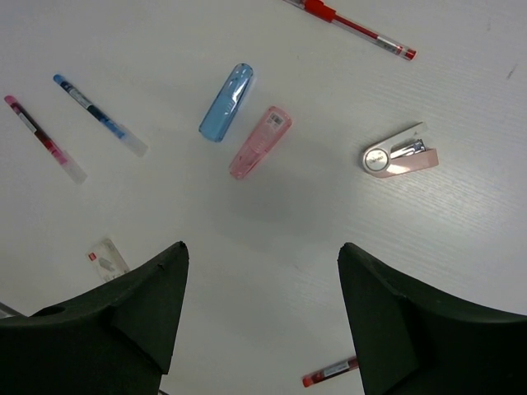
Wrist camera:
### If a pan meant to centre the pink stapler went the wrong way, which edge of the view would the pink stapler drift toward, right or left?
right

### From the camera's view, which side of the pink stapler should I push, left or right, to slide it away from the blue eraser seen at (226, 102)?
left

